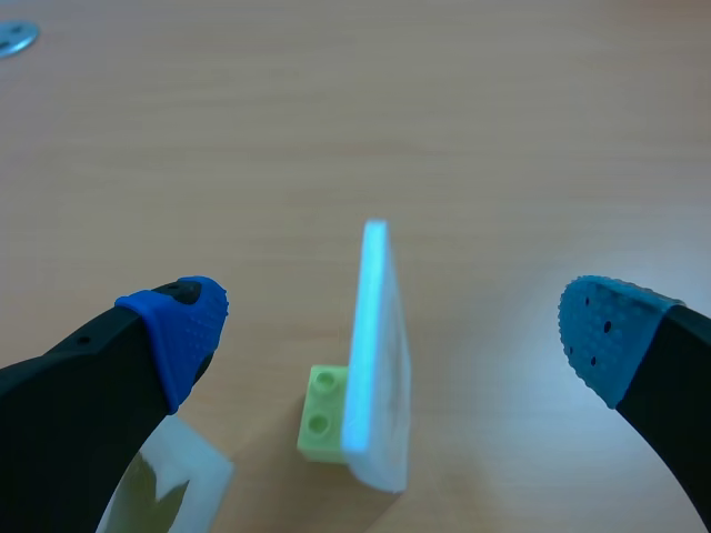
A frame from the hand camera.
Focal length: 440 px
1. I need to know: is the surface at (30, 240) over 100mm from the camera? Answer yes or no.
yes
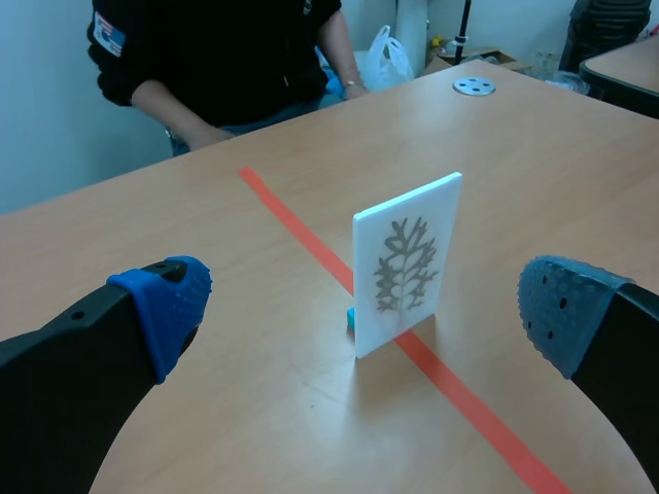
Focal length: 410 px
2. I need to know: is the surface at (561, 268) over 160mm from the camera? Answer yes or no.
no
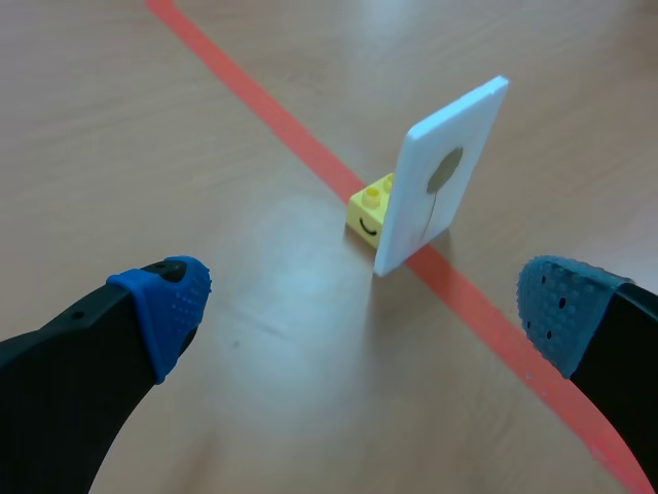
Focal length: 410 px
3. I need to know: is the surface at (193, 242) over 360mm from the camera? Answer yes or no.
no
